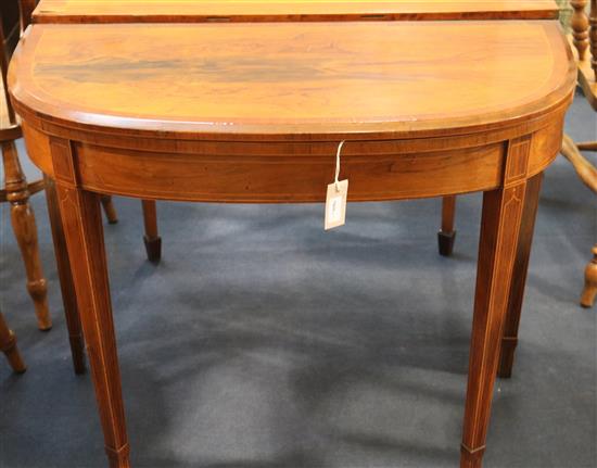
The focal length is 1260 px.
What's the straight distance from the table apron at column 297, row 168 over to the tapered table leg at column 520, row 276? I need it in feet. Return JSON. -> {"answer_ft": 2.5}
Tell me which of the tapered table leg at column 520, row 276 and the spot at pixel column 356, row 174 is more distant from the lens. Return JSON. -> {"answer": "tapered table leg at column 520, row 276"}
Depth estimate for the table apron at column 297, row 168, please. I need it in feet. Return JSON. -> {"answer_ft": 6.4}
How far is the spot at pixel column 297, row 261 from where the picture was taken? I need it in feet. Return JSON. -> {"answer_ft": 10.4}
Please give distance of the spot at pixel column 23, row 230 from the spot at pixel column 297, row 261. I need it in feet. Return JSON. -> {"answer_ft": 2.4}
Given 20ft, is the spot at pixel column 23, row 230 nearer the camera than that? Return JSON. -> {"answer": true}
